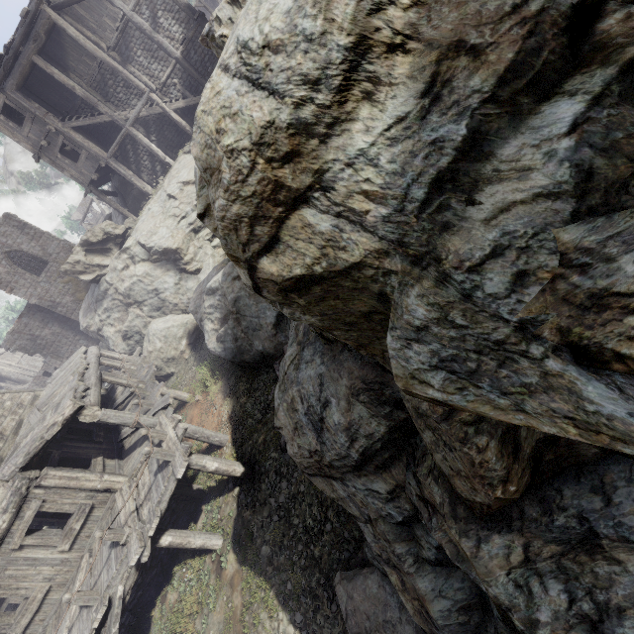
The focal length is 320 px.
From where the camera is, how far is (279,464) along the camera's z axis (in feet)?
30.4

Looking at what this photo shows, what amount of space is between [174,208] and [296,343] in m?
15.3

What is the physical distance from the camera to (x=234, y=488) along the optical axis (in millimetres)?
10266

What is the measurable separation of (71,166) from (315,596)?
24.8 m

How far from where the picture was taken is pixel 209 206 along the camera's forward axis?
2.06m

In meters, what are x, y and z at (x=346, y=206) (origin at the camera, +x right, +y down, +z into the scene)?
(0.13, -0.50, 1.43)

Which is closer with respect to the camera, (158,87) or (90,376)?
(90,376)

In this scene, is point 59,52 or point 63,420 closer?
point 63,420

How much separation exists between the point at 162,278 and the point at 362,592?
17.2m

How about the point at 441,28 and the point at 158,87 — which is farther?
the point at 158,87

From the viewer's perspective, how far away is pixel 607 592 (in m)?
2.02

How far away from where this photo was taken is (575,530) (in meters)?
2.25

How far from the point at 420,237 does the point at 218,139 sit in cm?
116

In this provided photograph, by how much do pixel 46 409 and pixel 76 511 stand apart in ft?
12.6

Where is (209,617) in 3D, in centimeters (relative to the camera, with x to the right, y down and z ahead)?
(-294, 821, 866)

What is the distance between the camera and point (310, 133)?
138 cm

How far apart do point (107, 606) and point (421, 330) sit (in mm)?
11371

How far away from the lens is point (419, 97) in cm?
116

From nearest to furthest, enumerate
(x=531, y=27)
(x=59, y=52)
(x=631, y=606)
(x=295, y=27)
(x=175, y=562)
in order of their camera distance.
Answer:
(x=531, y=27)
(x=295, y=27)
(x=631, y=606)
(x=175, y=562)
(x=59, y=52)

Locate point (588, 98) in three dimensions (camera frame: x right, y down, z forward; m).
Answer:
(0.81, -0.65, 0.94)

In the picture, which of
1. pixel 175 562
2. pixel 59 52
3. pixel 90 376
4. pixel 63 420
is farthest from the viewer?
pixel 59 52

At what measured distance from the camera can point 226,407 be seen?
1274cm

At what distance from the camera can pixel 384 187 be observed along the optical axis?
50.9 inches
